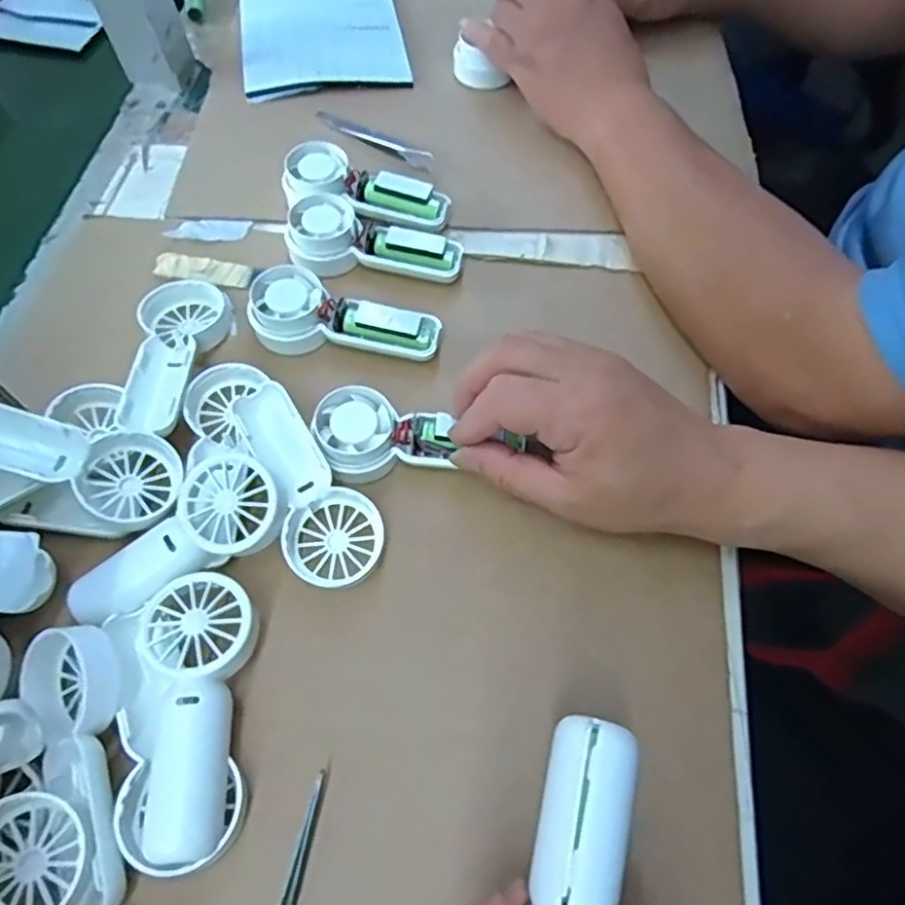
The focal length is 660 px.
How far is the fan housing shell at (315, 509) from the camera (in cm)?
33.0
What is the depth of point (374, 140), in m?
0.479
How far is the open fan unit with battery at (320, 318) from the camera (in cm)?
38.2
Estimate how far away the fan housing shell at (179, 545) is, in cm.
31.1
